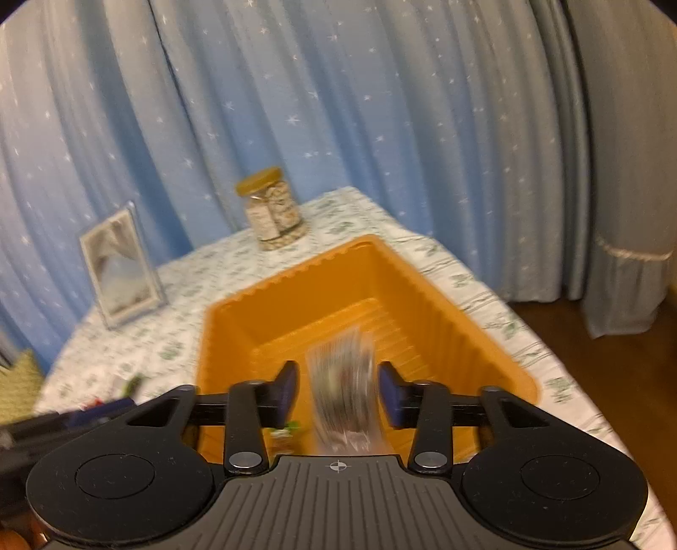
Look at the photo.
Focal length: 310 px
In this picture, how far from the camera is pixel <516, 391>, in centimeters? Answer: 14.5 cm
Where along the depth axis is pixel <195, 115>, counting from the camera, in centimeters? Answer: 64.6 cm
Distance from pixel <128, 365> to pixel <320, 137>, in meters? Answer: 0.667 m
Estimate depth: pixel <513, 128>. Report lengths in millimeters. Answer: 861 mm
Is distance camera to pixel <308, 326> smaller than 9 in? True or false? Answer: false
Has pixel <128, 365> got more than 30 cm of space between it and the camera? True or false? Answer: true
